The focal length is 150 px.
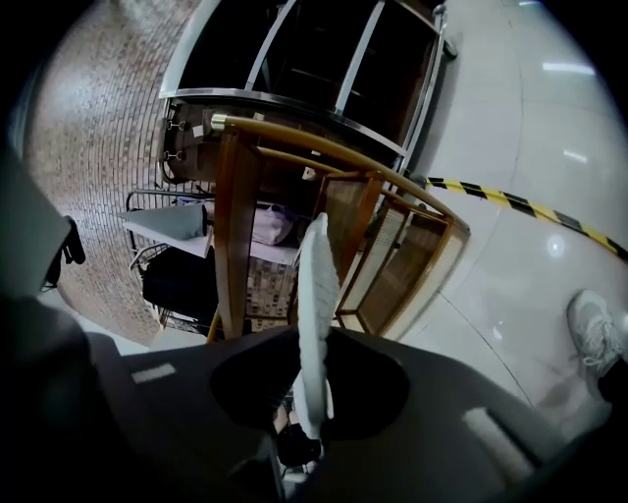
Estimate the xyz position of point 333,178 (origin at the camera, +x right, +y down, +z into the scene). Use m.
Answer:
(0.050, -0.205, 0.393)

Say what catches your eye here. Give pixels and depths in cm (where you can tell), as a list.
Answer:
- slipper (317, 305)
- brown wooden two-shelf cart (235, 227): 22.7 cm

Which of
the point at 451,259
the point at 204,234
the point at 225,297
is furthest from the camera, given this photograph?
the point at 204,234

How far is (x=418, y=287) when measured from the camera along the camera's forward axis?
14.80 inches

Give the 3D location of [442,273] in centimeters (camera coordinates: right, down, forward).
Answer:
(40.7, 7.3, 38.8)

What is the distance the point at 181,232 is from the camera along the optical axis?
0.42 metres

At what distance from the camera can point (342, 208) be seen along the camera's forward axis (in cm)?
33.3

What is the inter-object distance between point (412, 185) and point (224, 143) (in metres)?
0.31

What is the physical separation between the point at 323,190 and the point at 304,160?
0.370 feet

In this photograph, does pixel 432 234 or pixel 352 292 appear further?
pixel 352 292

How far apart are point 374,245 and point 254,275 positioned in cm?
90.5

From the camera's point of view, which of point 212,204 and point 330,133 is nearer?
point 330,133

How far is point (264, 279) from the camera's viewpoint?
1146mm

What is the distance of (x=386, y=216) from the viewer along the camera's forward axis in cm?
59.2

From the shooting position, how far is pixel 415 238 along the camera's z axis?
0.57m

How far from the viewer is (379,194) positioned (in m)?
0.21

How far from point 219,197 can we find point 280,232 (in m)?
0.42

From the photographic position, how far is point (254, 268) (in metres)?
1.08
